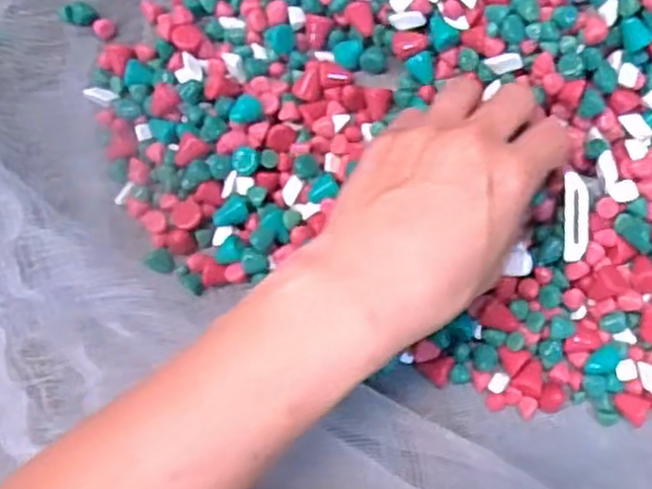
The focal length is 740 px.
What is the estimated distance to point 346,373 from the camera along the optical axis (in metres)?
0.247

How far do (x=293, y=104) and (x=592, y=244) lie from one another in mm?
159

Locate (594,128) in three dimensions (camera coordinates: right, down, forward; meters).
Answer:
(0.129, -0.056, 0.340)

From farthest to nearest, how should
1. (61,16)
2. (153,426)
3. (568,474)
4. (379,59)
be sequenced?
(61,16)
(379,59)
(568,474)
(153,426)

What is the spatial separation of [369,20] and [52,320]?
19.8cm

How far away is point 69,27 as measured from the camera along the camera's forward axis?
40.4 centimetres

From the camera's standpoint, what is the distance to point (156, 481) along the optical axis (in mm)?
241

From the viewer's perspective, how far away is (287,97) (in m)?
0.371

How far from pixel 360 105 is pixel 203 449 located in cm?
18.7

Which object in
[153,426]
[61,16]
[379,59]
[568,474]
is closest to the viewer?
[153,426]

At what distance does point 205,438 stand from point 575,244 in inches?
7.13

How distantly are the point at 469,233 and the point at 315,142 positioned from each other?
125mm

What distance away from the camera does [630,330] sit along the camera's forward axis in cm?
33.2

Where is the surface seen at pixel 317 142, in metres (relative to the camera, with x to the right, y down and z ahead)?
(-0.003, -0.050, 0.364)

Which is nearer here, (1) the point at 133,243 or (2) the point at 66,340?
(2) the point at 66,340

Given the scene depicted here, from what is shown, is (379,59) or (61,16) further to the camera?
(61,16)

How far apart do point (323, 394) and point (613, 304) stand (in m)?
0.155

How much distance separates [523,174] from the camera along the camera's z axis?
0.274m

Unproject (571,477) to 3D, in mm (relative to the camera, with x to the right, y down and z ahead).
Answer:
(110, 104, 321)

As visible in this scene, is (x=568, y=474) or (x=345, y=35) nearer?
(x=568, y=474)

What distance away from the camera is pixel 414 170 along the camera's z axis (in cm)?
27.2

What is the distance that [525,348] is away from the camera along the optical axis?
330 mm

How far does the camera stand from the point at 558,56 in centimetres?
32.9
